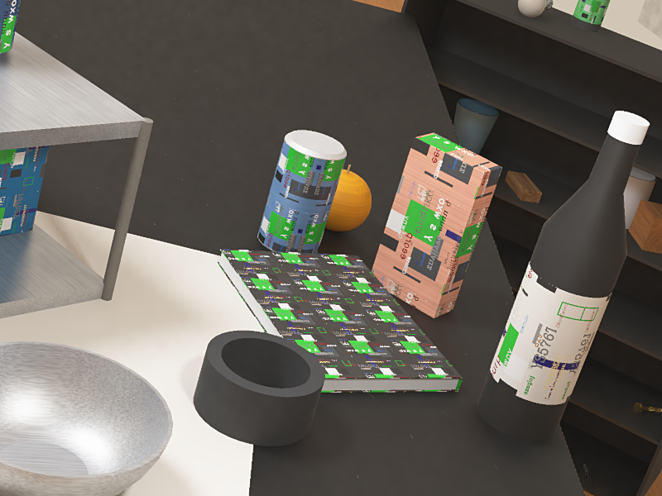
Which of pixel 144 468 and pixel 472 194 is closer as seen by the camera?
pixel 144 468

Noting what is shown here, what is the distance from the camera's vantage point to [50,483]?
91.4cm

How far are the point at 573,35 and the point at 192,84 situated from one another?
0.855 m

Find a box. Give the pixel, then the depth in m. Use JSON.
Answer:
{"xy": [434, 223], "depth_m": 1.391}

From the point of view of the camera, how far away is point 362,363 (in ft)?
4.117

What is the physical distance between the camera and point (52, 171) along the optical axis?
4.866 feet

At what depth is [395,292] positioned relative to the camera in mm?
1435

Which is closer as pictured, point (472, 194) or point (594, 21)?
point (472, 194)

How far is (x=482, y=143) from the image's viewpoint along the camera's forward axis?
2.655 meters

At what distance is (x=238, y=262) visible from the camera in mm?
1371

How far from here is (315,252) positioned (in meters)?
1.462

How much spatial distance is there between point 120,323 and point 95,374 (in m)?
0.175

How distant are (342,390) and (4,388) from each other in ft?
1.044

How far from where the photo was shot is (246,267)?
1365 millimetres

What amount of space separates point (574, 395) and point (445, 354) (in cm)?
127.5

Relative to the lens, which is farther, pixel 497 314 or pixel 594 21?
pixel 594 21

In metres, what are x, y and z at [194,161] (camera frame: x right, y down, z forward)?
(-0.159, -0.100, 1.614)

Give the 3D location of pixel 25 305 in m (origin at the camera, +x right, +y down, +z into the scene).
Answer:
(-0.264, 0.050, 1.199)
